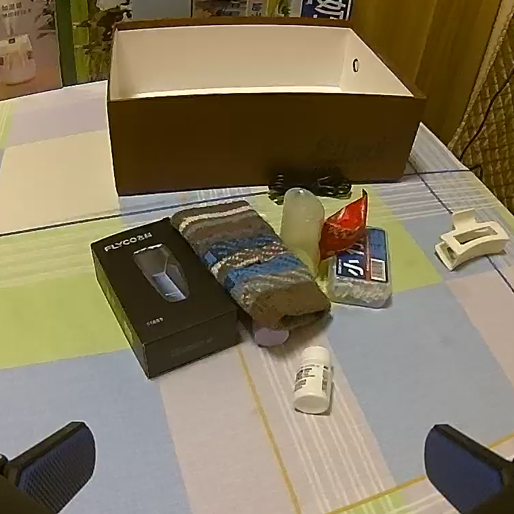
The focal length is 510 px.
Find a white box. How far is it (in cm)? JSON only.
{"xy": [7, 10], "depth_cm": 55.2}
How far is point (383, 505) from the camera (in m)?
0.34
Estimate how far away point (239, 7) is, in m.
0.72
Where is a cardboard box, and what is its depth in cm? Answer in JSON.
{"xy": [210, 102], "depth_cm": 46.6}
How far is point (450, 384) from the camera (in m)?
0.41
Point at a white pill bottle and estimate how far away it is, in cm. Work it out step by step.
Position in the image: (316, 372)
Endpoints: (311, 413), (315, 346)
Span in pixels = sqrt((315 - 311)**2 + (413 - 346)**2) = 67 px
True span ~ 5.3 cm
Depth = focal length * true span / span in pixels = 510 * 5.3 / 67 = 40.3 cm
